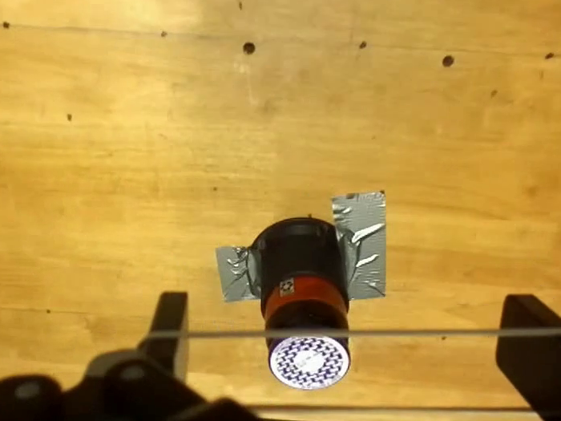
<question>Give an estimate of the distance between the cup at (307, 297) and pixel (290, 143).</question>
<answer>roughly 13.6 cm</answer>
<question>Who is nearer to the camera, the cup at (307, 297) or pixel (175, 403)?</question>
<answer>pixel (175, 403)</answer>
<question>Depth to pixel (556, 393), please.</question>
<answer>roughly 13.6 cm</answer>
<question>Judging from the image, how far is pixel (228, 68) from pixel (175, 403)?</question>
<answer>roughly 41.6 cm</answer>
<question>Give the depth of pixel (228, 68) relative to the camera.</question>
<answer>roughly 48.8 cm</answer>
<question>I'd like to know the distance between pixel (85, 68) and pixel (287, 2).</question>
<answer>roughly 17.5 cm</answer>
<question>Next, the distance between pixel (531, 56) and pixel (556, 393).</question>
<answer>roughly 41.0 cm</answer>
